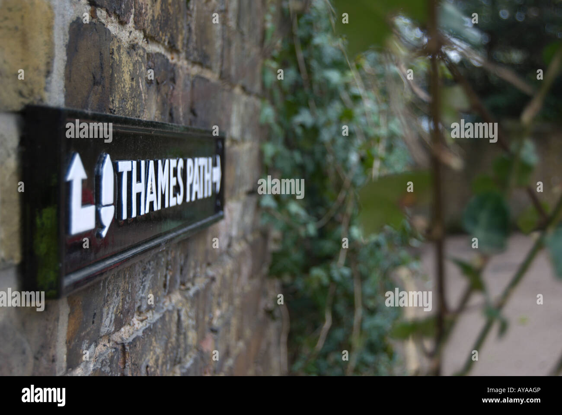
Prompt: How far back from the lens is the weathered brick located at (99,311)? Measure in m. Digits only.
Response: 0.811

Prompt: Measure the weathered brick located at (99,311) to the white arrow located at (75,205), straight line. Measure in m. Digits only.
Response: 0.181

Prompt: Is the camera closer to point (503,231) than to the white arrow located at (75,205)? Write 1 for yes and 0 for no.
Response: 1

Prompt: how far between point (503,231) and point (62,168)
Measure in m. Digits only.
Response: 0.389

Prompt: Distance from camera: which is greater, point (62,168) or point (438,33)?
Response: point (62,168)

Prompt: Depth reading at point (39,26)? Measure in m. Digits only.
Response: 0.685

